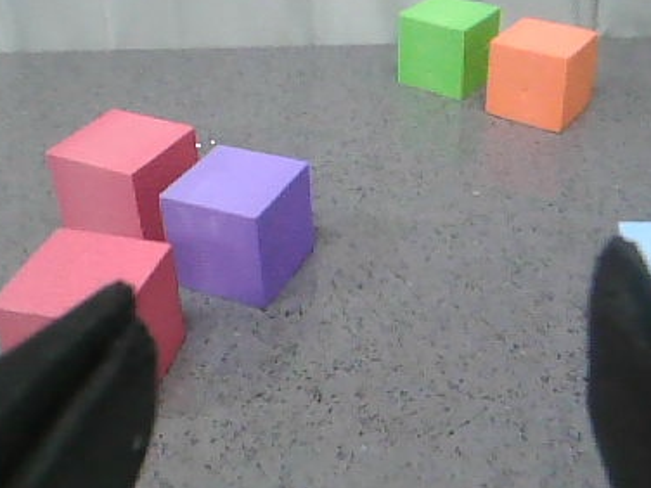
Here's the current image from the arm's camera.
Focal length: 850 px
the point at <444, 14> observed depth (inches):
25.9
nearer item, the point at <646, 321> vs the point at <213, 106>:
point at <646, 321>
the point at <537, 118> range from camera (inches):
24.4
